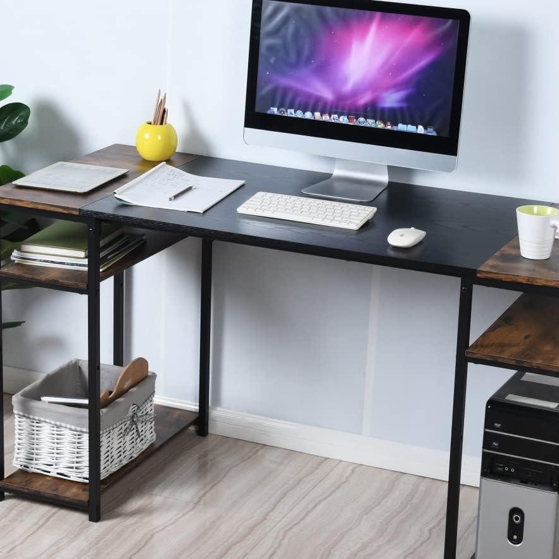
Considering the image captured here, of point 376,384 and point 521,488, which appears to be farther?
point 376,384

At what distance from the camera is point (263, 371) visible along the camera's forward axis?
3.38 metres

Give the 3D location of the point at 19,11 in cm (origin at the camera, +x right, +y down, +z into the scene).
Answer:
(-69, -71, 339)

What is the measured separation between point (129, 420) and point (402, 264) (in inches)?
37.4

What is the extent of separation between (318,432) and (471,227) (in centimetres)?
84

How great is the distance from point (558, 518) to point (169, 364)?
1301 mm

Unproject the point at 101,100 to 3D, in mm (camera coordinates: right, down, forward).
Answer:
(-469, -470, 3358)

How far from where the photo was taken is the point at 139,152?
3.19m

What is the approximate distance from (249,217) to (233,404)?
84cm

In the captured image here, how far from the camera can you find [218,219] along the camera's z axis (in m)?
2.72

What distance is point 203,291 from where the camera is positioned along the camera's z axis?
3.33 m

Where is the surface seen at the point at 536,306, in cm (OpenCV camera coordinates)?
(56, 6, 275)

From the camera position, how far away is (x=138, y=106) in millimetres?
3319

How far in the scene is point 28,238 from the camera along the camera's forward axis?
3.07 meters

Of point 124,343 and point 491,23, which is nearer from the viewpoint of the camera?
point 491,23

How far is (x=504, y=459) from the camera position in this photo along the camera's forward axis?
257cm

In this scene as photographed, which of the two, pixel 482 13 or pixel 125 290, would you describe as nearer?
pixel 482 13

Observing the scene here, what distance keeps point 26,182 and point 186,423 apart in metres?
0.84

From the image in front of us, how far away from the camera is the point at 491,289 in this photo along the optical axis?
3.09 m

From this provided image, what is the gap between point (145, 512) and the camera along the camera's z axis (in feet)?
9.93

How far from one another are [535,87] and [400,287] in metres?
0.59
